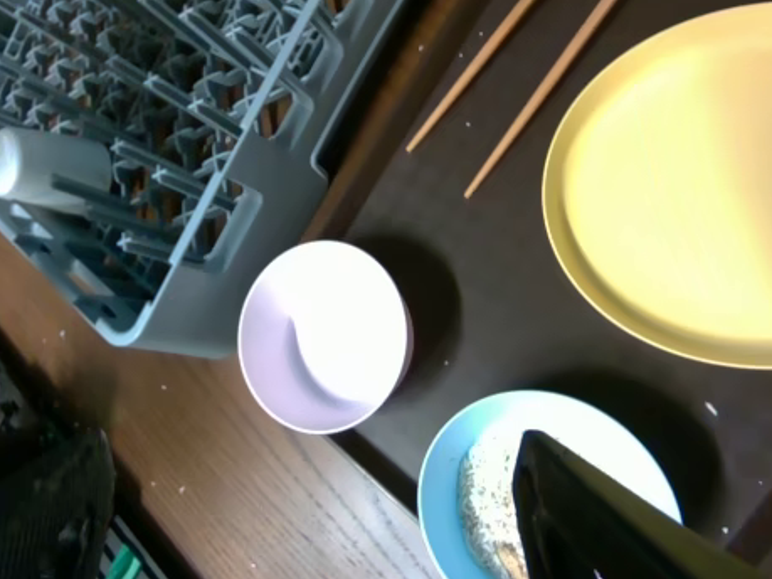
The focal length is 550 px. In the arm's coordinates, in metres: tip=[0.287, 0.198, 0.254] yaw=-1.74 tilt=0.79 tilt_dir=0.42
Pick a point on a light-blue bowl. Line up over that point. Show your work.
Light-blue bowl: pixel (540, 411)
Where the gripper would land: (520, 416)
Error right in the image ≈ 0.011 m
Error up in the image ≈ 0.003 m
Image right, in the arm's axes = (cos(yaw), sin(yaw)) = (cos(-1.74), sin(-1.74)) = (-0.168, -0.986)
Image up, in the arm's axes = (-sin(yaw), cos(yaw)) = (0.986, -0.168)
Move = error right × image right + error up × image up = 0.011 × (-0.168, -0.986) + 0.003 × (0.986, -0.168) = (0.001, -0.011) m
Goal = tip + move = (0.287, 0.198) + (0.001, -0.011) = (0.288, 0.187) m
Length of the move = √(0.001² + (-0.011)²) = 0.011 m
Lined up before the move (within 0.02 m)? 0.011 < 0.02, so yes
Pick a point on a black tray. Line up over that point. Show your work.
Black tray: pixel (510, 332)
Where the gripper would land: (520, 416)
Error right in the image ≈ -0.006 m
Error up in the image ≈ 0.049 m
Image right, in the arm's axes = (cos(yaw), sin(yaw)) = (cos(-1.74), sin(-1.74)) = (-0.168, -0.986)
Image up, in the arm's axes = (-sin(yaw), cos(yaw)) = (0.986, -0.168)
Move = error right × image right + error up × image up = -0.006 × (-0.168, -0.986) + 0.049 × (0.986, -0.168) = (0.049, -0.002) m
Goal = tip + move = (0.287, 0.198) + (0.049, -0.002) = (0.336, 0.196) m
Length of the move = √(0.049² + (-0.002)²) = 0.049 m
Lined up before the move (within 0.02 m)? 0.049 ≥ 0.02, so no
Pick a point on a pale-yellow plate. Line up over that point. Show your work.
Pale-yellow plate: pixel (698, 172)
Where the gripper would land: (520, 416)
Error right in the image ≈ 0.098 m
Error up in the image ≈ 0.129 m
Image right, in the arm's axes = (cos(yaw), sin(yaw)) = (cos(-1.74), sin(-1.74)) = (-0.168, -0.986)
Image up, in the arm's axes = (-sin(yaw), cos(yaw)) = (0.986, -0.168)
Move = error right × image right + error up × image up = 0.098 × (-0.168, -0.986) + 0.129 × (0.986, -0.168) = (0.111, -0.118) m
Goal = tip + move = (0.287, 0.198) + (0.111, -0.118) = (0.398, 0.080) m
Length of the move = √(0.111² + (-0.118)²) = 0.162 m
Lined up before the move (within 0.02 m)? 0.162 ≥ 0.02, so no
